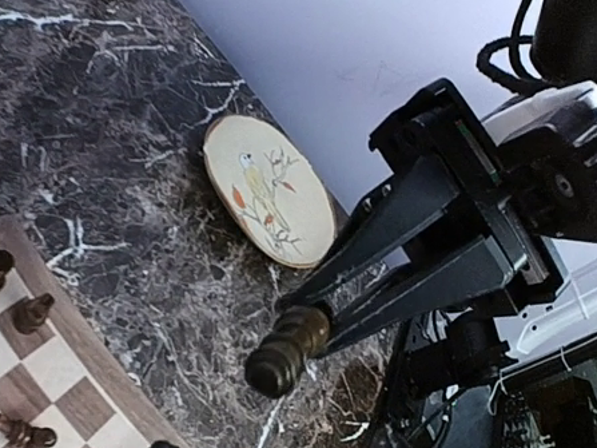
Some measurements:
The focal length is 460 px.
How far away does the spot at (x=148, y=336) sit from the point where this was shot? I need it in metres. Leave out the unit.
0.330
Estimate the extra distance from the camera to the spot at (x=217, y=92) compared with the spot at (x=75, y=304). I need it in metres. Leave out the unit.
0.275
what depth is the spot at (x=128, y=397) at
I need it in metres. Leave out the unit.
0.266
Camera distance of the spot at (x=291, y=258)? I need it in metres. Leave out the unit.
0.490
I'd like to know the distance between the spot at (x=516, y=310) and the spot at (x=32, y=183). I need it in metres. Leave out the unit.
0.330
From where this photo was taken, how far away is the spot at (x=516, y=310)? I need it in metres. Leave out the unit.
0.180
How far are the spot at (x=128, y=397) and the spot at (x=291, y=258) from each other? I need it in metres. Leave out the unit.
0.257
